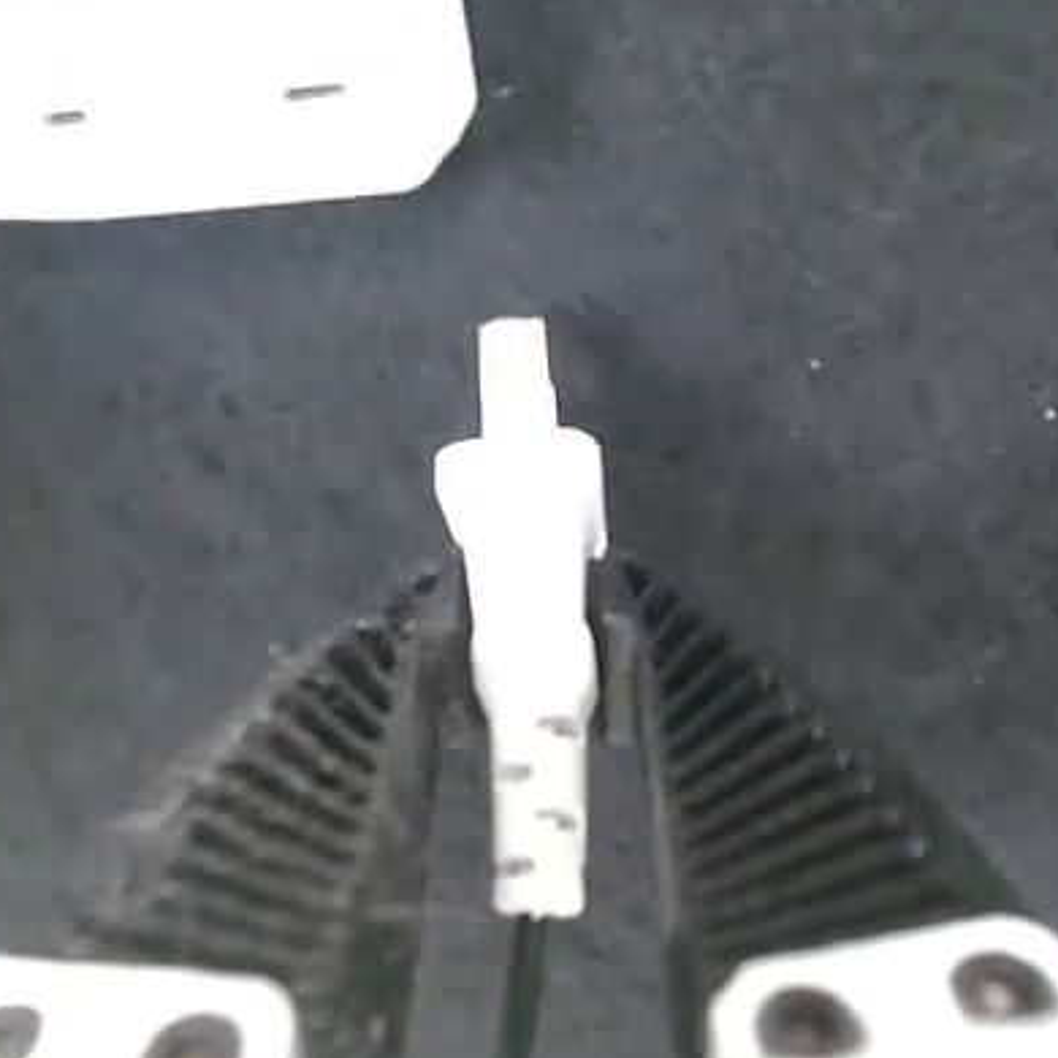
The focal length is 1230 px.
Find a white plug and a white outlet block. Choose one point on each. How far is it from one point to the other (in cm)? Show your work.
White plug: at (519, 508), depth ≈ 11.7 cm
White outlet block: at (126, 36), depth ≈ 9.8 cm
Gap in the image plane ≈ 4.9 cm
Depth gap = 11.7 - 9.8 = 1.9 cm
Total distance = sqrt(gap in the image plane^2 + depth gap^2) = sqrt(4.9^2 + 1.9^2) = 5.3 cm
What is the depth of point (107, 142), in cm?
10.3
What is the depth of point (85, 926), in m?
0.082
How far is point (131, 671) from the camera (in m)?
0.153
